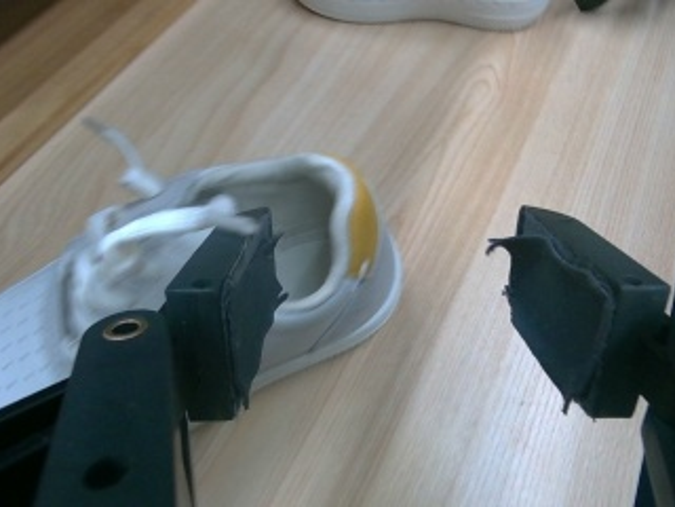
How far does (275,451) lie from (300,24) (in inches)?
9.63

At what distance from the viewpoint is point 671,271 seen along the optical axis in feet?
0.626

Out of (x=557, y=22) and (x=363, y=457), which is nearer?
(x=363, y=457)

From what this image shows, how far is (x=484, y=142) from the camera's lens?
0.231 metres

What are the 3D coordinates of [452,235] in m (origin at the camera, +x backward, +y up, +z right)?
(-0.206, 0.008, 0.052)

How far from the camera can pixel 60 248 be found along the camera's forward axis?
0.702 ft

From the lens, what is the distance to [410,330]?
18.6cm

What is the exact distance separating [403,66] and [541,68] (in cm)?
7.9

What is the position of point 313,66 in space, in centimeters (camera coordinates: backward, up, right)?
(-26.6, 10.8, -1.4)

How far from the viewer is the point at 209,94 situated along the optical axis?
25.9cm

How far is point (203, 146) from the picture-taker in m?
0.240

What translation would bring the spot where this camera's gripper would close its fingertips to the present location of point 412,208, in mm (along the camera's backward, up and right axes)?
(-104, 23, 19)

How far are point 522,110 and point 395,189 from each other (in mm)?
87

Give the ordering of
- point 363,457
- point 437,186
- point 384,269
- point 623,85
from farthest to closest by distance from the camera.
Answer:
point 623,85
point 437,186
point 384,269
point 363,457

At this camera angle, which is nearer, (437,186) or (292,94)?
(437,186)

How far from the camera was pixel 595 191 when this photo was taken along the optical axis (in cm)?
21.3

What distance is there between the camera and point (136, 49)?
0.280 m

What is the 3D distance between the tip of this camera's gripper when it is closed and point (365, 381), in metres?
0.081

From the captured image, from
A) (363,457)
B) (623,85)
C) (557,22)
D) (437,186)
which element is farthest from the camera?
(557,22)

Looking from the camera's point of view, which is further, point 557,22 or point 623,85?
point 557,22

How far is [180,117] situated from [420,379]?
18.5cm

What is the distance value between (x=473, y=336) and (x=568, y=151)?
0.114 meters

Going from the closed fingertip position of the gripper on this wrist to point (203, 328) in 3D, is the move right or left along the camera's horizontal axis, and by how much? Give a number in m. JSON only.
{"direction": "left", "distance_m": 0.039}

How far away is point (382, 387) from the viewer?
17.5cm

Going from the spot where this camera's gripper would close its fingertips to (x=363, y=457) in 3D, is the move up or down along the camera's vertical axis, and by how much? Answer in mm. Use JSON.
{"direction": "down", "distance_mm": 71}

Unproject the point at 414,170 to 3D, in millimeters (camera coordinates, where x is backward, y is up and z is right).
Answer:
(-225, 41, 38)

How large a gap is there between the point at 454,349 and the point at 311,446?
66 mm
